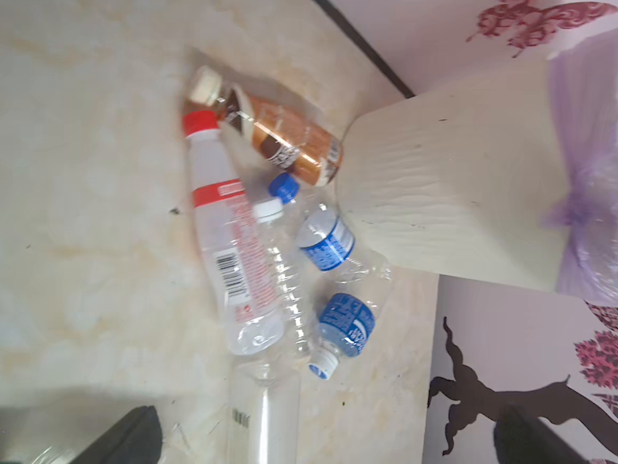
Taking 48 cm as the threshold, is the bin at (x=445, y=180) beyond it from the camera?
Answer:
no
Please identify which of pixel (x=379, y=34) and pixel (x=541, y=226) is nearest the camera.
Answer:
pixel (x=541, y=226)
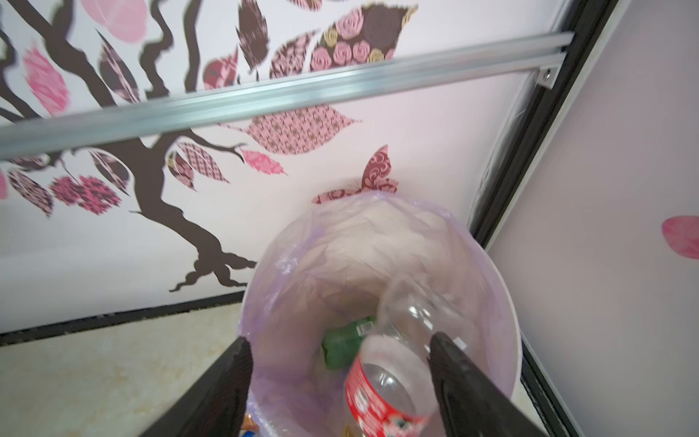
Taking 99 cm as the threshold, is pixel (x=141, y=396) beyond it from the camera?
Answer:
no
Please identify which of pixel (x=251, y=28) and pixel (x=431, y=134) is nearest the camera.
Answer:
pixel (x=251, y=28)
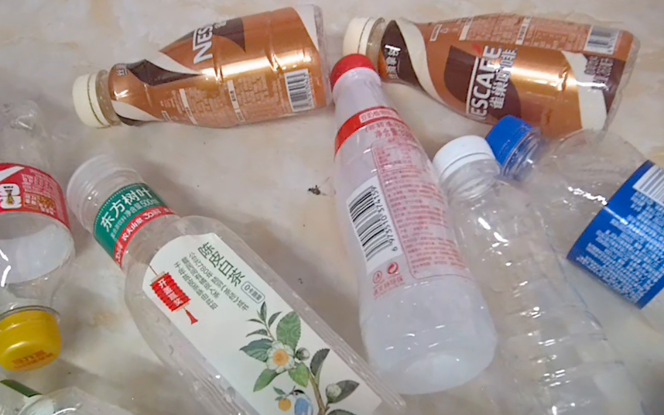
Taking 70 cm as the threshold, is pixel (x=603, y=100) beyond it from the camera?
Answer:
no
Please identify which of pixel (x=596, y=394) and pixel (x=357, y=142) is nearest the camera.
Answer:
pixel (x=596, y=394)
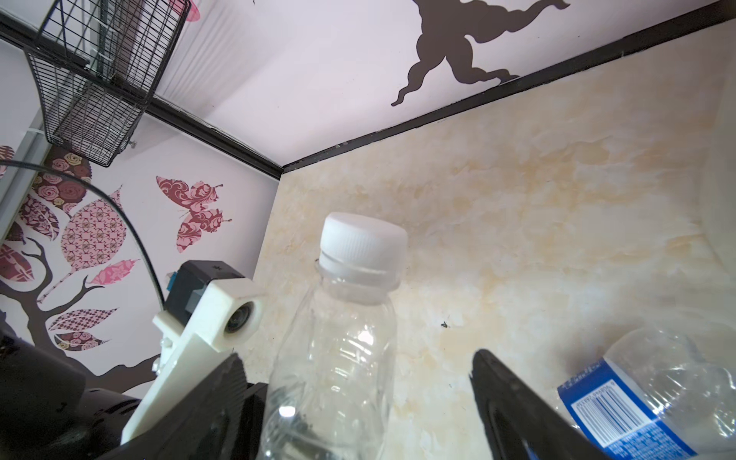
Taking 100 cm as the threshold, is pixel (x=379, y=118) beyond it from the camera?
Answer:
no
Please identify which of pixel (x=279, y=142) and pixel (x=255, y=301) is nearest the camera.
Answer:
pixel (x=255, y=301)
